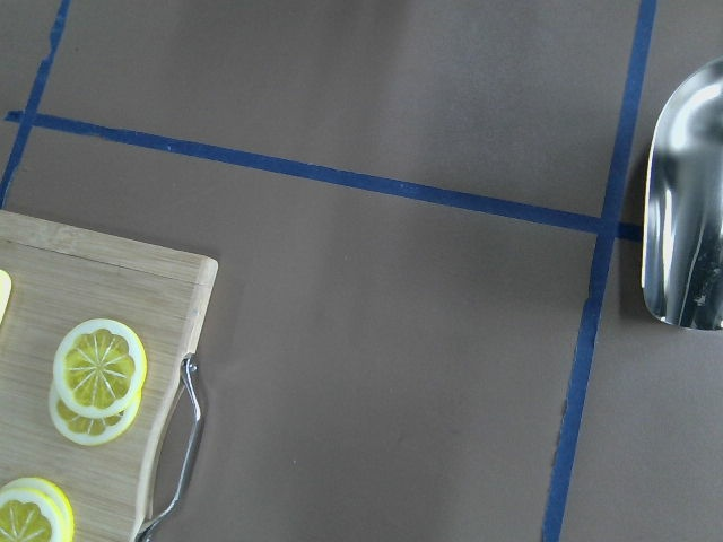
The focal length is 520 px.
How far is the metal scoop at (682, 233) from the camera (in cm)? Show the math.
Physical size ≈ 13.7 cm
Edge pixels: (682, 82), (682, 326)
Size in the image = 326 − 82 = 244 px
Distance from the camera = focal length × physical size ÷ size in the image = 520 × 13.7 ÷ 244 = 29.2 cm
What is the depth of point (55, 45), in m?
0.384
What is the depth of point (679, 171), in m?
0.295
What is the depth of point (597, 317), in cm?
31.1
